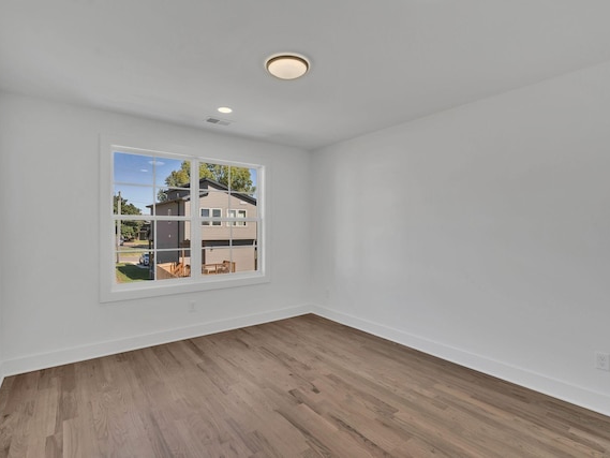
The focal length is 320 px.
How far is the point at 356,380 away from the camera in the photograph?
2.81 metres

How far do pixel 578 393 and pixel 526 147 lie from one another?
77.5 inches

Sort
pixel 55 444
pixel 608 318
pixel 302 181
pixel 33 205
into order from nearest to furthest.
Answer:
pixel 55 444
pixel 608 318
pixel 33 205
pixel 302 181

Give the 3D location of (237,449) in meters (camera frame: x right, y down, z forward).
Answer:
(-0.41, 1.33, 1.91)

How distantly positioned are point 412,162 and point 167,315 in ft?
10.9

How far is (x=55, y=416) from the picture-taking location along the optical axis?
220 cm

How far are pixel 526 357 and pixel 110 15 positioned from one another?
12.8ft

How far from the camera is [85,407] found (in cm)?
232

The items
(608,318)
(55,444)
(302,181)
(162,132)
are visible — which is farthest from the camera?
(302,181)

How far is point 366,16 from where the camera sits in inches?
72.1

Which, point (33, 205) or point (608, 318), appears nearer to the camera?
point (608, 318)

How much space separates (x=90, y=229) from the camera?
10.5ft

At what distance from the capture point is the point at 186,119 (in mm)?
3540

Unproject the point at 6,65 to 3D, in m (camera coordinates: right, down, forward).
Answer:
(-2.24, -1.23, 2.34)

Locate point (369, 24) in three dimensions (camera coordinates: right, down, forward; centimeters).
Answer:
(38, -122, 190)

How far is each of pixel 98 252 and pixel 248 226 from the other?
6.20 ft

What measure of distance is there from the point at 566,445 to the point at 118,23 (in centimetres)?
373

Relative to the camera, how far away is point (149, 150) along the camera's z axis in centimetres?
358

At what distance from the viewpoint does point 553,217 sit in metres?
2.63

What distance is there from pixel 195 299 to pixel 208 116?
2170mm

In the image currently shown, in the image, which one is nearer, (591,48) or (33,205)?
(591,48)

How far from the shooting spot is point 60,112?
3.02m

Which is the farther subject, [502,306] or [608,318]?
[502,306]
